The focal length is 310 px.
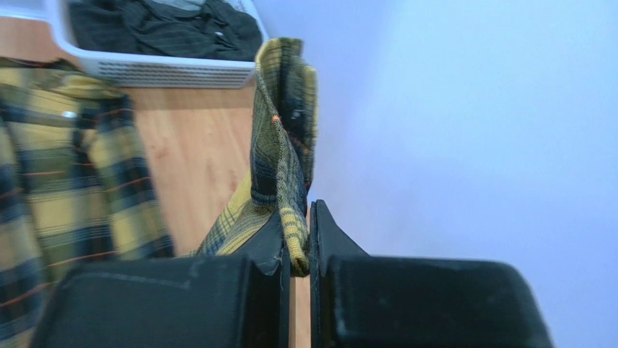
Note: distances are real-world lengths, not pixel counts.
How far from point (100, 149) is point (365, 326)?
0.554 m

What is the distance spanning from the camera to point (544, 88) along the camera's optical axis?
0.922ft

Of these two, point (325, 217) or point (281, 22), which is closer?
point (325, 217)

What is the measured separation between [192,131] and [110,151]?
140 mm

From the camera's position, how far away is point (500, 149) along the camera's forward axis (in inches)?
12.56

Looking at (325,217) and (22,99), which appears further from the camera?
(22,99)

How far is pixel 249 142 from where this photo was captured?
0.620 m

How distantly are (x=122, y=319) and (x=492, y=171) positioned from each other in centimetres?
37.1

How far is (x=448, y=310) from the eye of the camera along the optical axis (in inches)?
1.22

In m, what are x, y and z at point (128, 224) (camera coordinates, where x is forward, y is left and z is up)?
(0.443, 0.253, -0.073)

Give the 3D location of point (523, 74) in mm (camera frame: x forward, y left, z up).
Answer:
(293, -208, 93)

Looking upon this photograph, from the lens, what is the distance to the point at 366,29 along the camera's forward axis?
17.48 inches

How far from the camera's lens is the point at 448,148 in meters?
0.368

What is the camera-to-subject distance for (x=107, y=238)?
0.421 metres

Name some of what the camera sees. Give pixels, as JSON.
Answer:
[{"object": "fabric", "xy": [283, 145]}]

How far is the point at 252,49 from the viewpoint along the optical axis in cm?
60.5

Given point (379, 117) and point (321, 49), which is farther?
point (321, 49)

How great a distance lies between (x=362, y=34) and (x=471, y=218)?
0.292 meters
